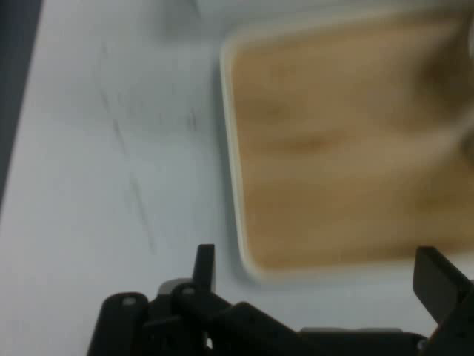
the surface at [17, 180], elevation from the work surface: 0 in
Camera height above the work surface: 14 in
